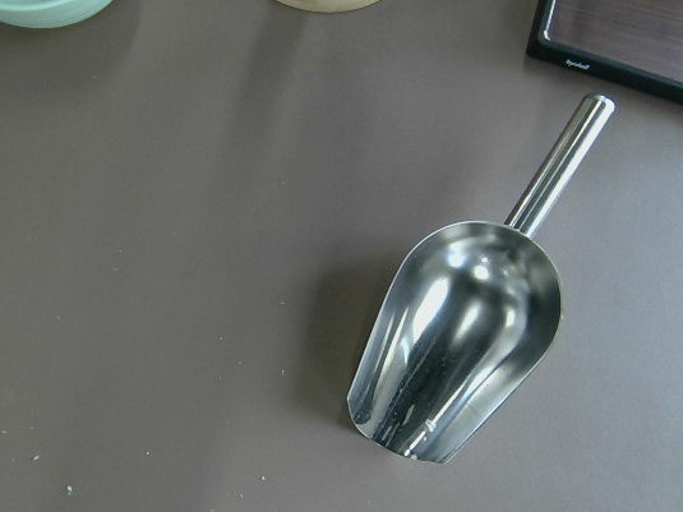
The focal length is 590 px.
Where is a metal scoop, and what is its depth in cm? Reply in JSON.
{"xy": [467, 319], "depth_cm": 35.4}
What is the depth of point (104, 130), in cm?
37.6
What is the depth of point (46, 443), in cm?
34.9
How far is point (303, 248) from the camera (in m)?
0.38
